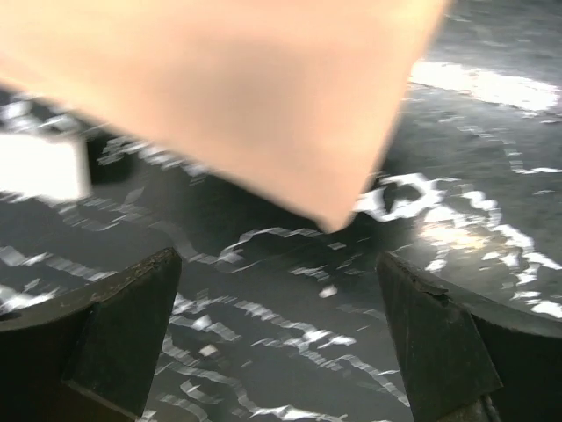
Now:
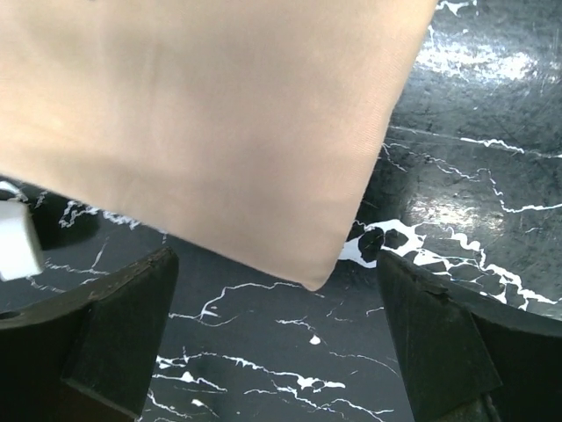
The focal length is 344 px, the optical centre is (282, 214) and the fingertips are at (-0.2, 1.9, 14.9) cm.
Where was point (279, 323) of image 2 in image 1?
[292, 273]
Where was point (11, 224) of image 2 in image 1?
[67, 156]
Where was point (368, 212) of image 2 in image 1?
[386, 165]
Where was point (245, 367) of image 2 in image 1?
[254, 317]
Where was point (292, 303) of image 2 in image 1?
[307, 253]
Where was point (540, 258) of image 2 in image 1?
[549, 222]
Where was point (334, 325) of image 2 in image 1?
[344, 277]
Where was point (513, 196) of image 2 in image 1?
[525, 157]
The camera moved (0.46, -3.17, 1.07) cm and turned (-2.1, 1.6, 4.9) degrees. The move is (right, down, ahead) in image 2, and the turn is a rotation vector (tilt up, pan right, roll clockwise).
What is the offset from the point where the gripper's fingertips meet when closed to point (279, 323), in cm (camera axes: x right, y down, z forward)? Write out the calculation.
Match in image 1: (292, 273)
Lens distortion: small
With the camera's turn undone = (292, 273) rotated by (2.1, -1.6, -4.9) degrees = (287, 259)
Shift in y = 259 - 323 = -64 px
Pixels from centre = 259 - 214 = 45 px
Depth = (focal length * move down - pixels from centre * move ahead) / shift = (344 * (-3.17) - 45 * 1.07) / (-64) = (-1090.48 - 48.15) / (-64) = -1138.63 / (-64) = 17.8 cm
Right of the camera = (x - centre x) * depth / focal length = (279 - 282) * 17.8 / 344 = -0.2 cm
Down from the camera = (y - centre y) * depth / focal length = (323 - 214) * 17.8 / 344 = 5.6 cm
From the fingertips = (right, down, depth) - fingertips = (-0.2, 5.6, 17.8) - (-0.2, 1.9, 14.9) = (0.0, 3.7, 2.9) cm
Is that point where the fingertips would close? no
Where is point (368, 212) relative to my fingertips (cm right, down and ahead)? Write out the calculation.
Match in image 1: (386, 165)
Lens distortion: small
With the camera's turn undone = (386, 165) rotated by (2.1, -1.6, -4.9) degrees = (371, 144)
Shift in y = 144 - 212 = -68 px
Pixels from centre = 144 - 214 = -70 px
Depth = (focal length * move down - pixels from centre * move ahead) / shift = (344 * (-3.17) - (-70) * 1.07) / (-68) = (-1090.48 - (-74.9)) / (-68) = -1015.58 / (-68) = 14.9 cm
Right of the camera = (x - centre x) * depth / focal length = (368 - 282) * 14.9 / 344 = 3.7 cm
Down from the camera = (y - centre y) * depth / focal length = (212 - 214) * 14.9 / 344 = -0.1 cm
From the fingertips = (right, down, depth) - fingertips = (3.7, -0.1, 14.9) - (-0.2, 1.9, 14.9) = (3.9, -2.0, 0.0) cm
Is that point where the fingertips would close? no
